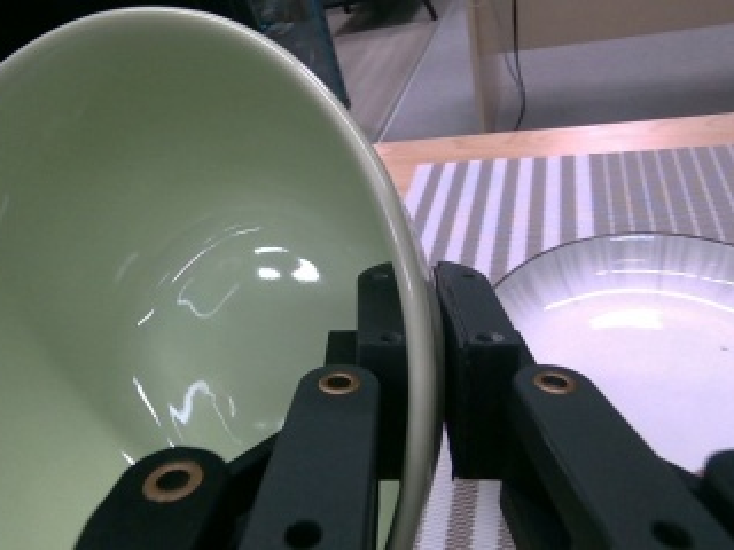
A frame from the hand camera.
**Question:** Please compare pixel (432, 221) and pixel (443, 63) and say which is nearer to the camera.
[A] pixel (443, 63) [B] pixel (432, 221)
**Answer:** B

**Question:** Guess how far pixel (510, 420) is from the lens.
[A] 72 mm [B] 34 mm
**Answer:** A

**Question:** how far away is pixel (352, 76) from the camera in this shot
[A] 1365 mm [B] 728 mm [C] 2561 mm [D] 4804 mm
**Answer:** C

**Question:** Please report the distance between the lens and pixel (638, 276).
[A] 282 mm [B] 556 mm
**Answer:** A

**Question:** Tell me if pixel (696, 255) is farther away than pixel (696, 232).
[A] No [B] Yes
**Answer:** A

